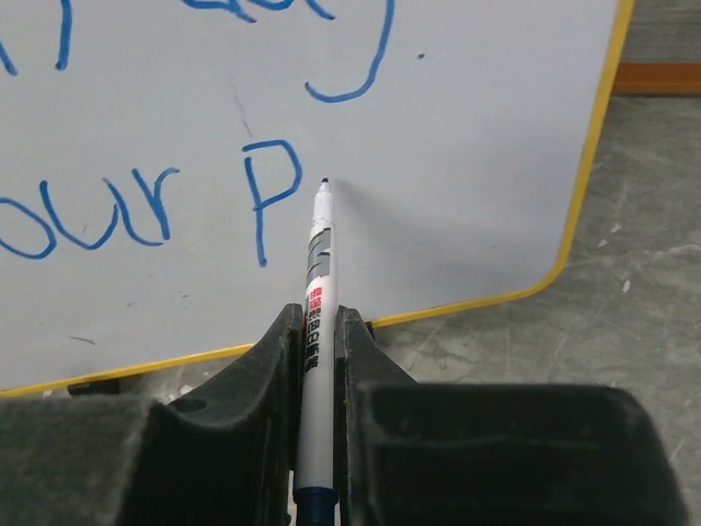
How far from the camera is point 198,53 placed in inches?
6.69

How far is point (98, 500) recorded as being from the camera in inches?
1.28

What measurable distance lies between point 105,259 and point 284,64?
123 millimetres

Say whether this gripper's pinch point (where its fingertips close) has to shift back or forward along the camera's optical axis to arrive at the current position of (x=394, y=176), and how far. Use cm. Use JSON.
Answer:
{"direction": "forward", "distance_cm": 6.8}

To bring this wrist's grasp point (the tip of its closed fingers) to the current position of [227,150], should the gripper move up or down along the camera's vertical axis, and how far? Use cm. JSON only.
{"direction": "up", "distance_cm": 6.5}

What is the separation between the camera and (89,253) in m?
0.217

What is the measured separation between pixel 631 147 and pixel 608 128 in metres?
0.020

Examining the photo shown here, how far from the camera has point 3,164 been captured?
0.605 feet

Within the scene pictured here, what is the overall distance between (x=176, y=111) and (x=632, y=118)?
31.1 cm

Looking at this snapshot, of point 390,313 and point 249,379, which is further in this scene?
point 390,313

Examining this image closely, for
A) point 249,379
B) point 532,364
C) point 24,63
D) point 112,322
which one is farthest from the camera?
point 532,364

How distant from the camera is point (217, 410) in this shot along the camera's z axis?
2.96 inches

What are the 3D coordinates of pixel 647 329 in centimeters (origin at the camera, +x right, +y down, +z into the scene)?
(19.1, 4.3, 30.6)

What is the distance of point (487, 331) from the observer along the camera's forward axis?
0.304 metres

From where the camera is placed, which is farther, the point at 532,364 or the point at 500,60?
the point at 532,364

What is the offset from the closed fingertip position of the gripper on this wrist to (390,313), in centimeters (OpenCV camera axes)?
(3.1, 1.1, 12.5)

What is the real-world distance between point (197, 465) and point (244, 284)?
199mm

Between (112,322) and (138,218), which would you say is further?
(112,322)

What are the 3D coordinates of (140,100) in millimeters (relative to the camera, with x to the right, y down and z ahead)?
(-79, -61, 177)

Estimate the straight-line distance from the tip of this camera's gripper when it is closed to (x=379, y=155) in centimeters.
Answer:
9.1

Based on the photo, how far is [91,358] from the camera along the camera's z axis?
0.848ft

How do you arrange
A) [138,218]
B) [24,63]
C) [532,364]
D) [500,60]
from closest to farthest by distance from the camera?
[24,63] < [500,60] < [138,218] < [532,364]

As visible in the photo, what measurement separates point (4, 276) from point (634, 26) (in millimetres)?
433

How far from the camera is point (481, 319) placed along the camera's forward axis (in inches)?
12.04

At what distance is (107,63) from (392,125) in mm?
111

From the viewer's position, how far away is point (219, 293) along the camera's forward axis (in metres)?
0.244

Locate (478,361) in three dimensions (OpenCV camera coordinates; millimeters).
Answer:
(80, 62, 300)
